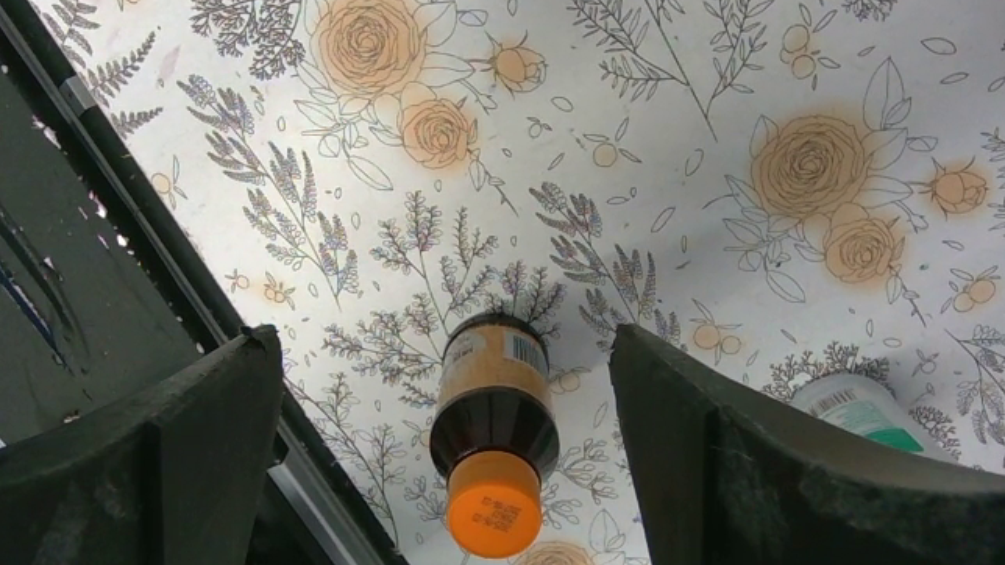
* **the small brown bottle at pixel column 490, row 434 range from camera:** 21.3 centimetres
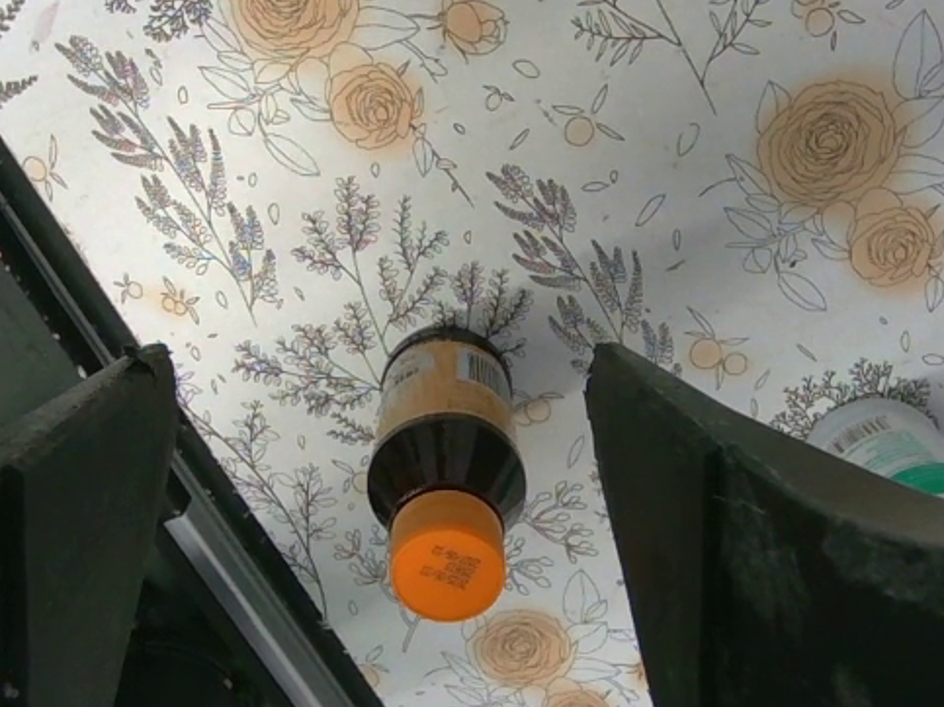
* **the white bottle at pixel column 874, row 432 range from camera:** 27.0 centimetres
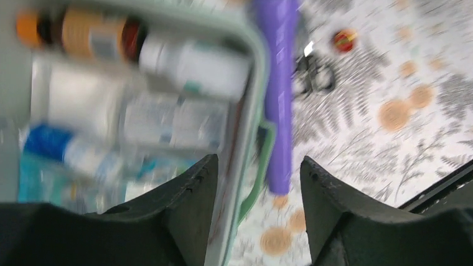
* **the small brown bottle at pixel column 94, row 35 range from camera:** 23.2 centimetres
